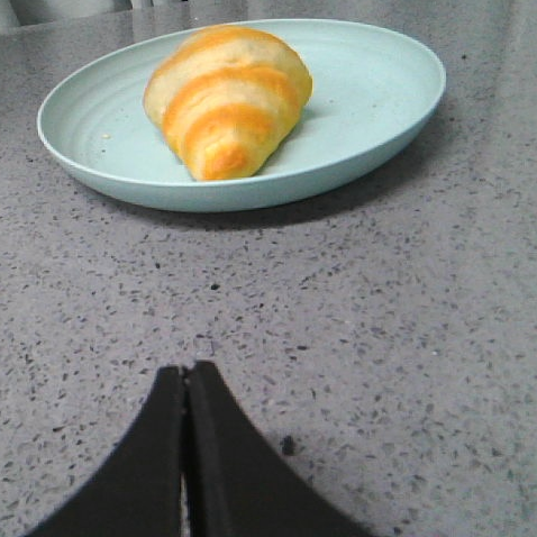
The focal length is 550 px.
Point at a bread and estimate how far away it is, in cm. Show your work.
Position in the image: (228, 96)
Opposite edges: (173, 151), (285, 44)
Apparent size = sqrt((285 - 173)**2 + (151 - 44)**2) = 155 px
Physical size ~ 7.4 cm
Depth = focal length * physical size / apparent size = 550 * 7.4 / 155 = 26.3 cm
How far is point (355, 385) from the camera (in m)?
0.159
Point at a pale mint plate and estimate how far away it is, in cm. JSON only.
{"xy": [379, 79], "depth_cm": 30.3}
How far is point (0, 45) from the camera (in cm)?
49.7
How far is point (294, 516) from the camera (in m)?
0.064
